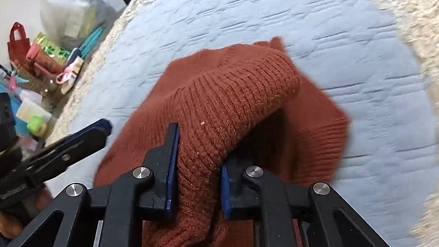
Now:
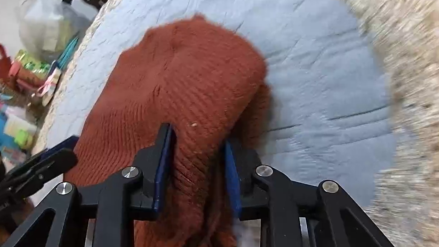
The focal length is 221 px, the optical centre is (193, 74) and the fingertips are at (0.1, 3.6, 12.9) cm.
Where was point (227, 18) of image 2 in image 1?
[296, 39]
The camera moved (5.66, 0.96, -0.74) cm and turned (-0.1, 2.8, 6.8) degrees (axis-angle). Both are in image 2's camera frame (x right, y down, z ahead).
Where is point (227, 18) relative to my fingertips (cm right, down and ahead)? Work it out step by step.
In image 1: (296, 39)
Lens distortion: too large to triangulate
Depth by eye: about 22.1 cm
Right of the camera: about 3.5 cm
Down from the camera: about -5.9 cm
Offset = (right, down, depth) - fingertips = (3.5, -5.9, 22.1) - (0.1, 3.6, 12.9) = (3.4, -9.5, 9.2) cm
Between the fingers? no
